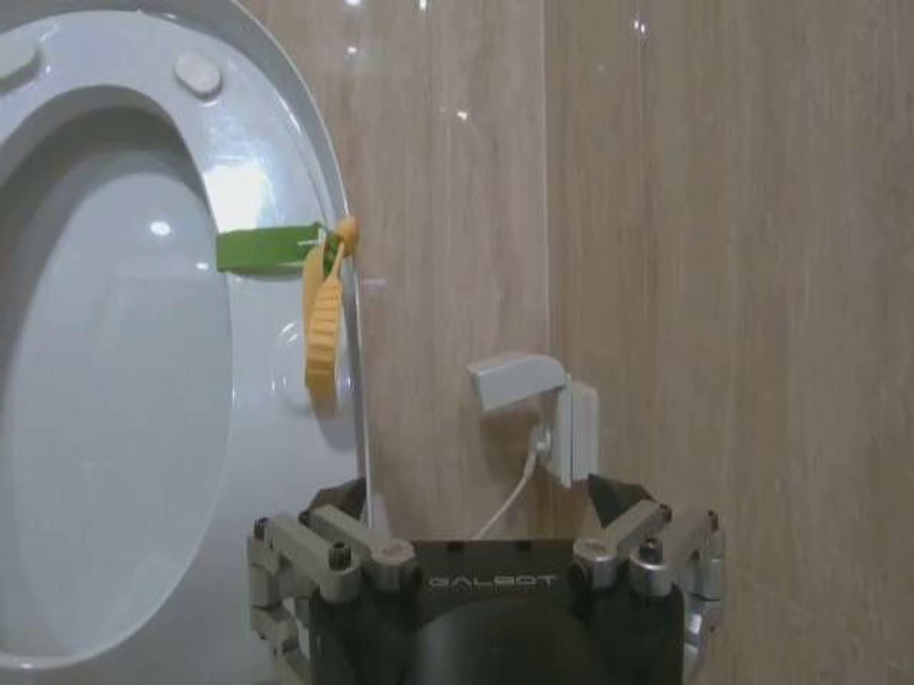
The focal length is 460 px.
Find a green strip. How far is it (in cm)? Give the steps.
Pixel: (264, 246)
Edges: (217, 257), (311, 247)
Apparent size = sqrt((311 - 217)**2 + (257 - 247)**2) = 95 px
Physical size ~ 6.6 cm
Distance from the camera = focal length * physical size / apparent size = 460 * 6.6 / 95 = 32.0 cm
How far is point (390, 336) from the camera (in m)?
0.645
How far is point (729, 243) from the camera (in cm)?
36.8
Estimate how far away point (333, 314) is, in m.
0.278
